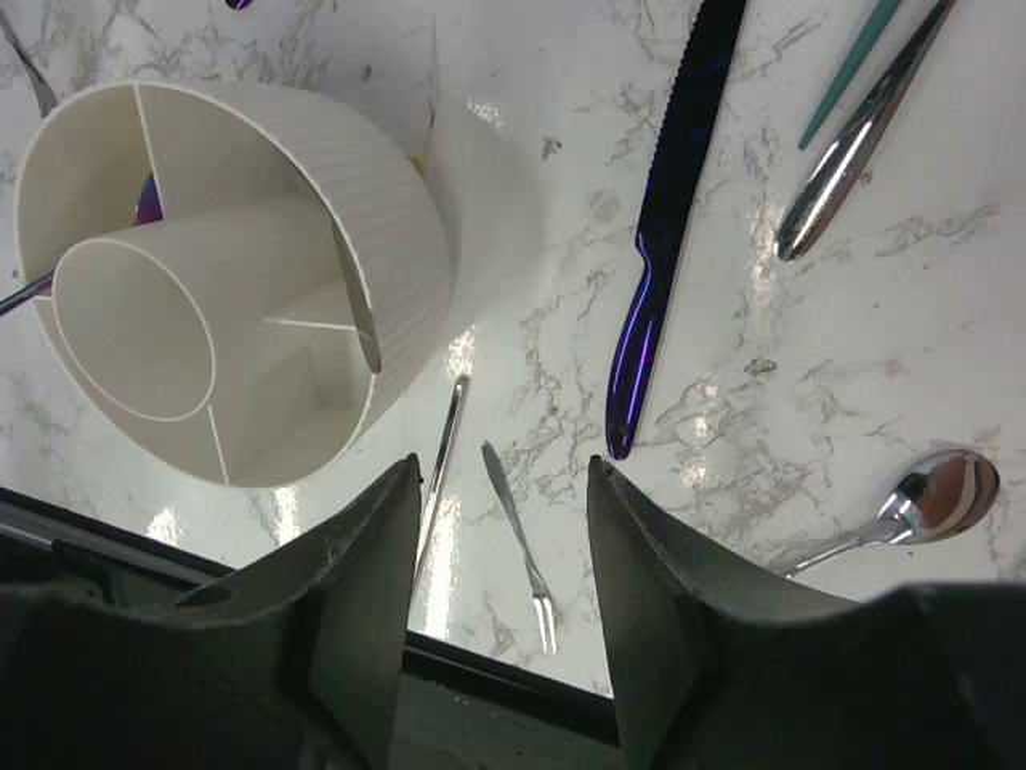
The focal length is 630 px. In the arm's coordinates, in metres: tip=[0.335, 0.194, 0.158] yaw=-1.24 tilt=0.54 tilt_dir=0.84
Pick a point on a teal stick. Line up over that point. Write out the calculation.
Teal stick: at (831, 100)
Spot straight below the gripper: (597, 310)
Offset right in the picture ≈ 0.080 m
Offset up in the picture ≈ 0.085 m
Picture right, in the arm's axes = (cos(yaw), sin(yaw)) = (cos(-1.24), sin(-1.24)) = (0.325, -0.946)
Picture up, in the arm's axes = (-sin(yaw), cos(yaw)) = (0.946, 0.325)
Move = offset right × picture right + offset up × picture up = 0.080 × (0.325, -0.946) + 0.085 × (0.946, 0.325) = (0.106, -0.048) m
Target = tip + move = (0.335, 0.194) + (0.106, -0.048) = (0.441, 0.146) m
Length of the move = √(0.106² + (-0.048)²) = 0.116 m
Already lined up (within 0.02 m)? 0.116 ≥ 0.02, so no
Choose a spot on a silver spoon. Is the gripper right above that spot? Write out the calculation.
Silver spoon: at (946, 493)
Spot straight below the gripper: (597, 310)
Offset right in the picture ≈ 0.153 m
Offset up in the picture ≈ -0.068 m
Picture right, in the arm's axes = (cos(yaw), sin(yaw)) = (cos(-1.24), sin(-1.24)) = (0.325, -0.946)
Picture up, in the arm's axes = (-sin(yaw), cos(yaw)) = (0.946, 0.325)
Move = offset right × picture right + offset up × picture up = 0.153 × (0.325, -0.946) + (-0.068) × (0.946, 0.325) = (-0.015, -0.167) m
Target = tip + move = (0.335, 0.194) + (-0.015, -0.167) = (0.320, 0.027) m
Length of the move = √((-0.015)² + (-0.167)²) = 0.168 m
Lined up (within 0.02 m)? 0.168 ≥ 0.02, so no
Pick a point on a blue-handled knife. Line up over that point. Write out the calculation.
Blue-handled knife: at (693, 111)
Spot straight below the gripper: (597, 310)
Offset right in the picture ≈ 0.033 m
Offset up in the picture ≈ 0.081 m
Picture right, in the arm's axes = (cos(yaw), sin(yaw)) = (cos(-1.24), sin(-1.24)) = (0.325, -0.946)
Picture up, in the arm's axes = (-sin(yaw), cos(yaw)) = (0.946, 0.325)
Move = offset right × picture right + offset up × picture up = 0.033 × (0.325, -0.946) + 0.081 × (0.946, 0.325) = (0.087, -0.005) m
Target = tip + move = (0.335, 0.194) + (0.087, -0.005) = (0.422, 0.189) m
Length of the move = √(0.087² + (-0.005)²) = 0.087 m
Already lined up (within 0.02 m)? 0.087 ≥ 0.02, so no
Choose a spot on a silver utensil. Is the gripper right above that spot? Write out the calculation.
Silver utensil: at (539, 592)
Spot straight below the gripper: (597, 310)
Offset right in the picture ≈ -0.025 m
Offset up in the picture ≈ -0.169 m
Picture right, in the arm's axes = (cos(yaw), sin(yaw)) = (cos(-1.24), sin(-1.24)) = (0.325, -0.946)
Picture up, in the arm's axes = (-sin(yaw), cos(yaw)) = (0.946, 0.325)
Move = offset right × picture right + offset up × picture up = -0.025 × (0.325, -0.946) + (-0.169) × (0.946, 0.325) = (-0.168, -0.031) m
Target = tip + move = (0.335, 0.194) + (-0.168, -0.031) = (0.167, 0.163) m
Length of the move = √((-0.168)² + (-0.031)²) = 0.171 m
Lined up (within 0.02 m)? 0.171 ≥ 0.02, so no
